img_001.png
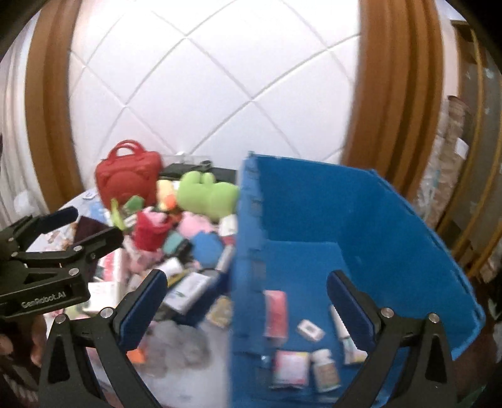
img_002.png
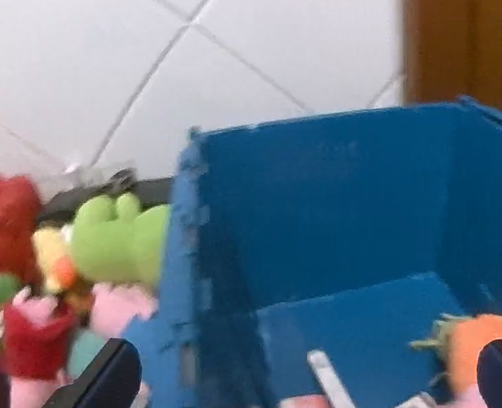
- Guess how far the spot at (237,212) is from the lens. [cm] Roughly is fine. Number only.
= 47
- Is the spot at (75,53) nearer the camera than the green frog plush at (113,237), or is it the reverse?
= green frog plush at (113,237)
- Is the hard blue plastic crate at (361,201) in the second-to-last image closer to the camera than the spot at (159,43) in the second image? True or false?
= true
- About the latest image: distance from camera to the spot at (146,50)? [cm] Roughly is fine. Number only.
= 76
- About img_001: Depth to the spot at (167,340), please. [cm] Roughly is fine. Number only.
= 30
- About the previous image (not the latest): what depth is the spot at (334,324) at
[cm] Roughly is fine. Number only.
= 39
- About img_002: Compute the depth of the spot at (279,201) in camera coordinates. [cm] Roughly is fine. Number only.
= 47
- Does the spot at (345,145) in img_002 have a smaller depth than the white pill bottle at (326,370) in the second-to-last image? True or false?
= false
